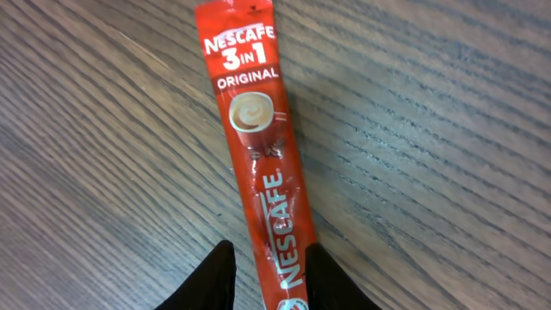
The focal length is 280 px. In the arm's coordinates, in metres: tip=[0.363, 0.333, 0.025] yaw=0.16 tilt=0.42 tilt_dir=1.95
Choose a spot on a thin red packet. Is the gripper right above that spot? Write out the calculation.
Thin red packet: pixel (238, 39)
Where the gripper would land: (276, 243)
Gap right in the picture ≈ -0.016 m
Gap up in the picture ≈ 0.081 m
Picture right, in the arm's axes = (cos(yaw), sin(yaw)) = (cos(0.16), sin(0.16)) = (0.987, 0.159)
Picture up, in the arm's axes = (-sin(yaw), cos(yaw)) = (-0.159, 0.987)
Move = gap right · picture right + gap up · picture up = -0.016 · (0.987, 0.159) + 0.081 · (-0.159, 0.987) = (-0.029, 0.077) m
New position = tip + move = (0.363, 0.333) + (-0.029, 0.077) = (0.334, 0.410) m
Length of the move = √((-0.029)² + 0.077²) = 0.082 m
Lined up (within 0.02 m)? 0.082 ≥ 0.02, so no
